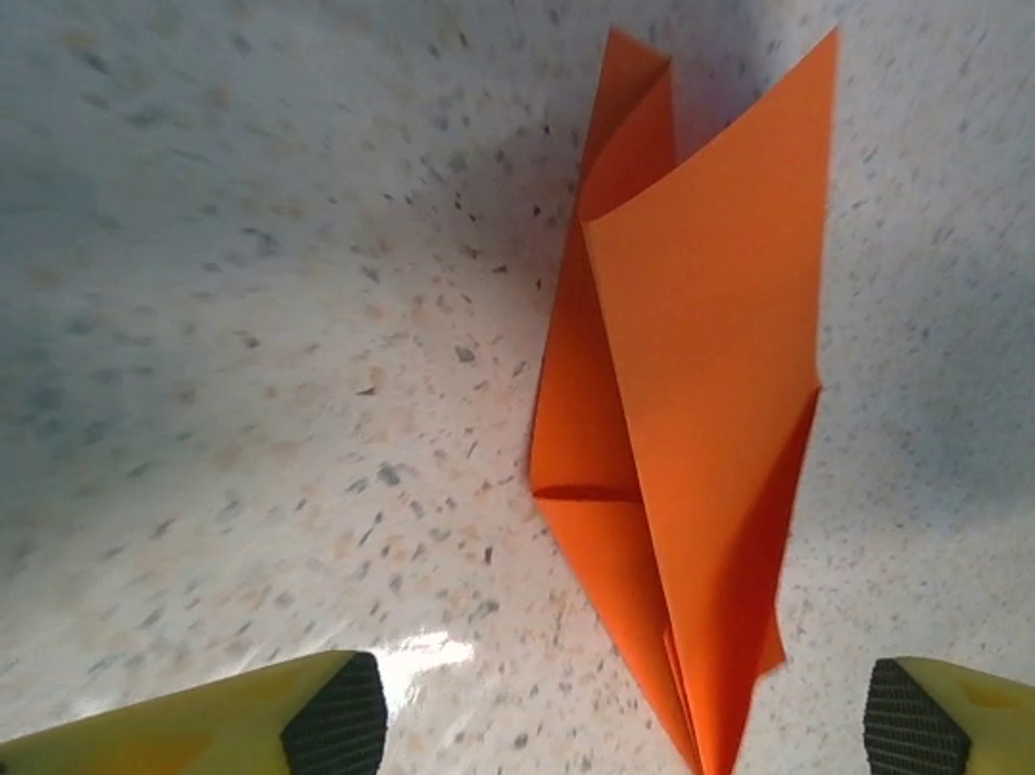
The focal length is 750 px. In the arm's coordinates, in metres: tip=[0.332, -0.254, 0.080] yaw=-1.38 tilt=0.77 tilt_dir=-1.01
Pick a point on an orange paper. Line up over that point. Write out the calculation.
Orange paper: at (701, 398)
Going straight down, the gripper lands at: (396, 542)
Error right in the picture ≈ 0.050 m
Error up in the picture ≈ 0.026 m
Picture right, in the arm's axes = (cos(yaw), sin(yaw)) = (cos(-1.38), sin(-1.38)) = (0.190, -0.982)
Picture up, in the arm's axes = (-sin(yaw), cos(yaw)) = (0.982, 0.190)
Move = error right × picture right + error up × picture up = 0.050 × (0.190, -0.982) + 0.026 × (0.982, 0.190) = (0.035, -0.044) m
New position = tip + move = (0.332, -0.254) + (0.035, -0.044) = (0.367, -0.298) m
Length of the move = √(0.035² + (-0.044)²) = 0.056 m
Lined up before the move (within 0.02 m)? 0.056 ≥ 0.02, so no
